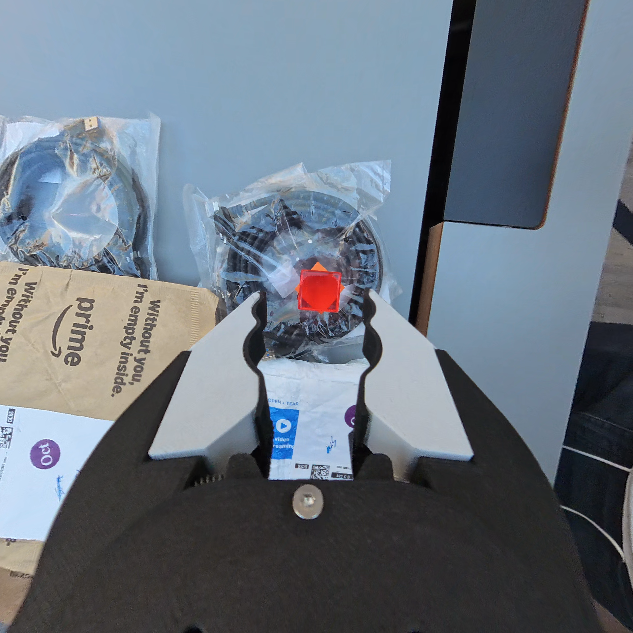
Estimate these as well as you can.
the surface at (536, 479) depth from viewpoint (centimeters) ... 5.7
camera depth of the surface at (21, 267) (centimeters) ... 24.0
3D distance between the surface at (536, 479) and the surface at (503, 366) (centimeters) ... 25.6
